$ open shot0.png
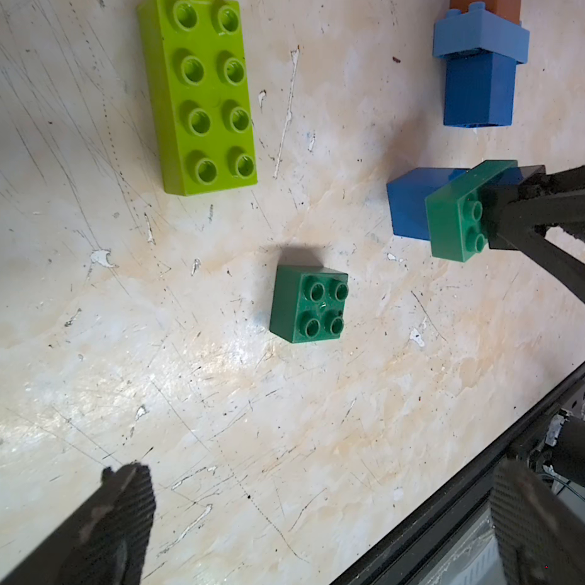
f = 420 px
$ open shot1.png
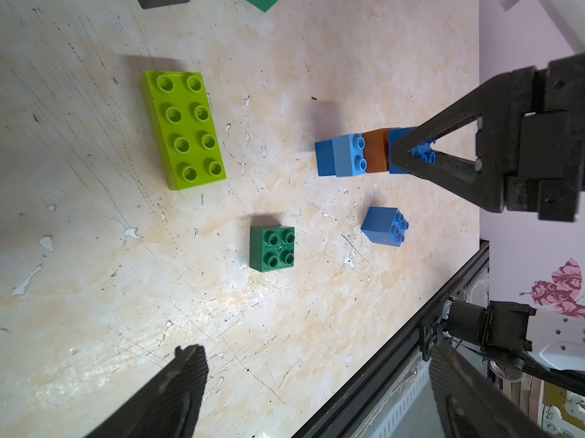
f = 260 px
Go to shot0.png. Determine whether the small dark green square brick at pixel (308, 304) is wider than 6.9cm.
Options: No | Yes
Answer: No
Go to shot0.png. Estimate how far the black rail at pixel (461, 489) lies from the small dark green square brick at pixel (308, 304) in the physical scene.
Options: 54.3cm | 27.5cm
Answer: 27.5cm
